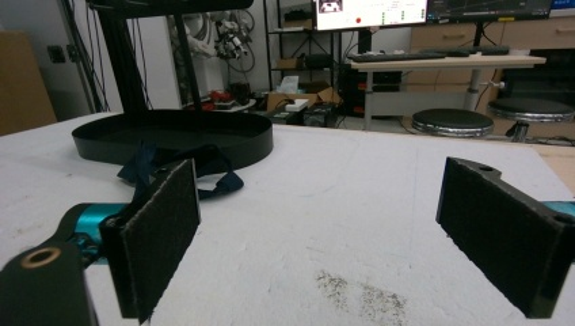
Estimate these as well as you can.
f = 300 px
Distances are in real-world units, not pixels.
Q1. What's the length of the vector from point (292, 235) to point (202, 198)? Tell me briefly.
A1. roughly 4.0 in

Q2. What's the length of the vector from point (157, 269) to point (289, 208)? Tell me briefly.
A2. roughly 7.2 in

Q3. What's the length of the vector from point (258, 87) to point (322, 23)? Tell me briefly.
A3. roughly 81.7 in

